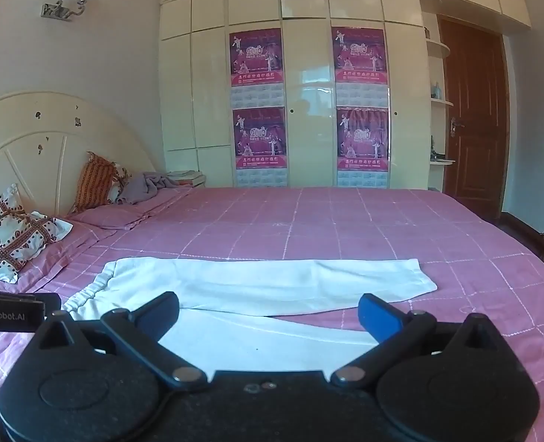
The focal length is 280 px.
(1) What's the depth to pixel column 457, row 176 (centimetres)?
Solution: 219.6 centimetres
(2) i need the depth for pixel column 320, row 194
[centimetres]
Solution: 133.7 centimetres
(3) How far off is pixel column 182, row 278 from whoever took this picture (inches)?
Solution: 24.9 inches
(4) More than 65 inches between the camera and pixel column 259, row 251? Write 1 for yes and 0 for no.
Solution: 0
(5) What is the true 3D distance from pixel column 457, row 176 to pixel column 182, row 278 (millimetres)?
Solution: 2594 millimetres
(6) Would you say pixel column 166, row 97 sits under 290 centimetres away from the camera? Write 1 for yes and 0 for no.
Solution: 1
